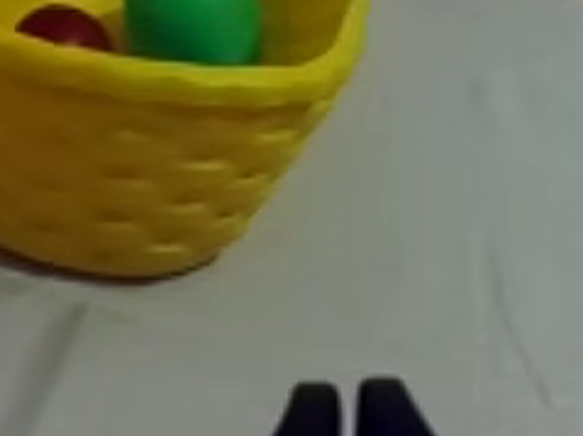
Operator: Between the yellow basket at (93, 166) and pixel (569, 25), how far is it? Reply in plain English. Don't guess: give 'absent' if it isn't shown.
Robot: roughly 418 mm
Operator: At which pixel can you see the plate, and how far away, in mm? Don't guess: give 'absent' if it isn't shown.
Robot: absent
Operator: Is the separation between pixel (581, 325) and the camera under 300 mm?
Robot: No
